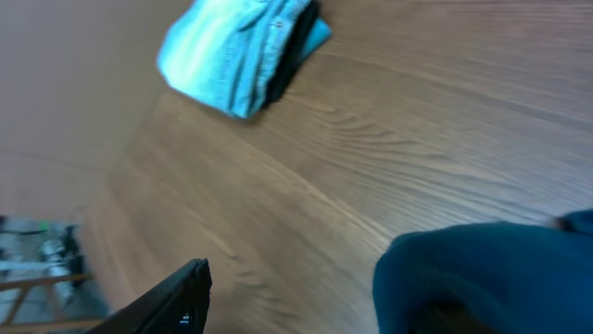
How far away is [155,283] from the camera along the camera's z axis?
558 millimetres

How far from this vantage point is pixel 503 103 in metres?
0.362

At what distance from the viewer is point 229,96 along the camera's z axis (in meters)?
0.489

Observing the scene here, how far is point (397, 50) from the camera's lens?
458 mm

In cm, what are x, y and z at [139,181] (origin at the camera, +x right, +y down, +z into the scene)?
(-35.4, 3.6, 68.6)

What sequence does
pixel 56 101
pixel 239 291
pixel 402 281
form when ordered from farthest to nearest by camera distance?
pixel 56 101, pixel 239 291, pixel 402 281

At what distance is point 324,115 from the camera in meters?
0.487

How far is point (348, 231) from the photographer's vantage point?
40.7cm

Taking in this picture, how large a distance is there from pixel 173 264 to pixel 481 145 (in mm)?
528

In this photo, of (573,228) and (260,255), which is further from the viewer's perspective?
(260,255)

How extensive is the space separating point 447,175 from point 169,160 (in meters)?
0.542

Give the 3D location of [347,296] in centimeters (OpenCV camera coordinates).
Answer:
(6.9, 16.6, 38.2)

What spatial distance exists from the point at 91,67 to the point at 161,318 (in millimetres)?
721

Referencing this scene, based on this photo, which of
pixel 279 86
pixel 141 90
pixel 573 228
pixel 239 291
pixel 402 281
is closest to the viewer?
pixel 402 281

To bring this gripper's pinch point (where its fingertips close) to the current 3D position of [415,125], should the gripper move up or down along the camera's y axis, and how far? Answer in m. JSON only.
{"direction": "up", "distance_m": 0.089}

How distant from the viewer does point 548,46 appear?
35.6cm

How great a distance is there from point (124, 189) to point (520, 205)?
2.460 ft

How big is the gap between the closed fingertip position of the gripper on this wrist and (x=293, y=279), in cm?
35.4

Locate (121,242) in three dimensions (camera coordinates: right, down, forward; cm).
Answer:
(-37.4, 16.7, 64.8)

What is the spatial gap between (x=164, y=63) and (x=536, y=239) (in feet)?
2.014

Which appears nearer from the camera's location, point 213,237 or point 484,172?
point 484,172

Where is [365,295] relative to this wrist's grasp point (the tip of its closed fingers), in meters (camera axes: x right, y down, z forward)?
(0.089, 0.126, 0.277)

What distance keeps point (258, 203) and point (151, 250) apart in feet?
0.869

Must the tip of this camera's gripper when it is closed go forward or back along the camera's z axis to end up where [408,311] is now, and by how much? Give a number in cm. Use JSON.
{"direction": "back", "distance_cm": 1.9}

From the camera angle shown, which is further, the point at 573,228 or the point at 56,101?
the point at 56,101

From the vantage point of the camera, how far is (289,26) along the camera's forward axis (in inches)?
18.09

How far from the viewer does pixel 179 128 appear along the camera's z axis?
671mm
